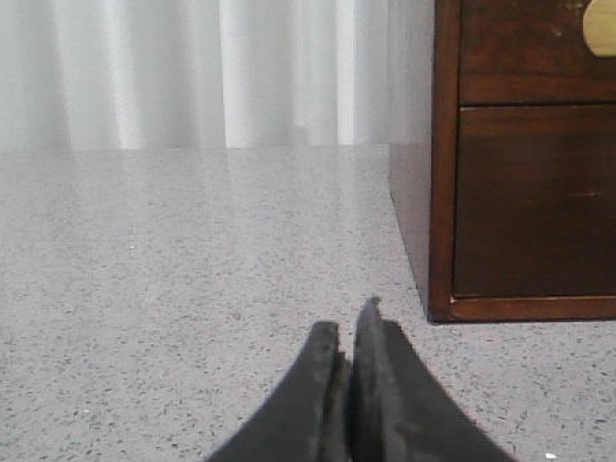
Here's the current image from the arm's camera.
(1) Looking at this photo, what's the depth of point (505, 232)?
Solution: About 33.4 centimeters.
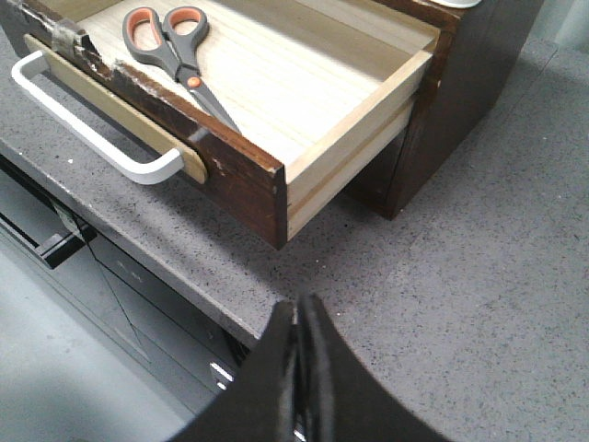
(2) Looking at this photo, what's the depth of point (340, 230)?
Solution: About 43.5 centimeters.
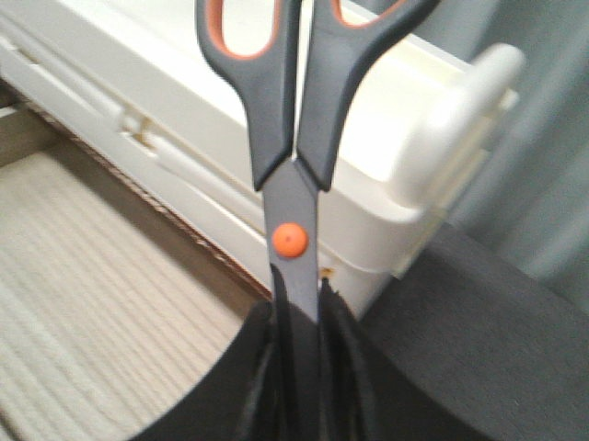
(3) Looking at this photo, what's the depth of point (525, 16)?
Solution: About 52.1 centimeters.
